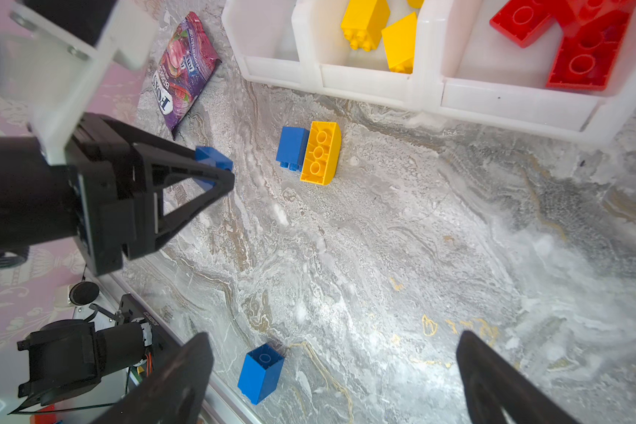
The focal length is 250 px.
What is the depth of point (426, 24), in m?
0.17
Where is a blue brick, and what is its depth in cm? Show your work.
Location: (262, 369)
Opposite edges: (242, 368), (278, 379)
Apparent size = √((278 - 242)² + (379 - 368)²) = 38 px
True size ≈ 4.2 cm
Distance from the camera = focal length · true size / apparent size = 250 · 4.2 / 38 = 27.6 cm
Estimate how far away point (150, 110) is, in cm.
50.8
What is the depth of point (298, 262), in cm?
29.9
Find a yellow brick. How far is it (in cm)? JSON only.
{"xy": [365, 18], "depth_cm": 24.6}
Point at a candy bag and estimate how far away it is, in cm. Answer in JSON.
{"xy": [187, 63], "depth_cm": 40.2}
